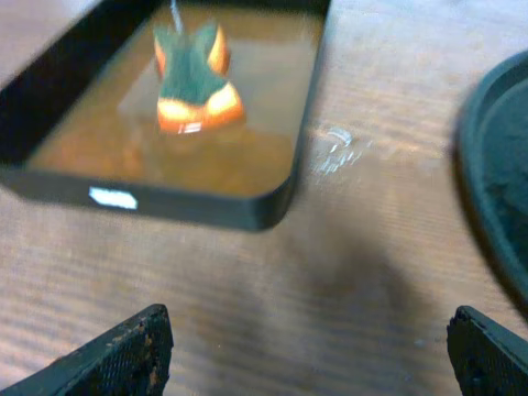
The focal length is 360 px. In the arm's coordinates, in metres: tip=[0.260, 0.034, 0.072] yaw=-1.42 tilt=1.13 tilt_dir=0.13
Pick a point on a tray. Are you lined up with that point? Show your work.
Tray: pixel (33, 139)
Where the gripper would land if lowered vertically: (301, 387)
Gap right in the picture ~ -0.180 m
Gap up in the picture ~ 0.144 m
Picture right, in the arm's axes = (cos(yaw), sin(yaw)) = (cos(-1.42), sin(-1.42)) = (0.150, -0.989)
Picture up, in the arm's axes = (-sin(yaw), cos(yaw)) = (0.989, 0.150)
Move = gap right * picture right + gap up * picture up = -0.180 * (0.150, -0.989) + 0.144 * (0.989, 0.150) = (0.115, 0.200) m
Target = tip + move = (0.260, 0.034) + (0.115, 0.200) = (0.375, 0.234) m
Length of the move = sqrt(0.115**2 + 0.200**2) = 0.231 m
Lined up (within 0.02 m)? 0.231 >= 0.02, so no
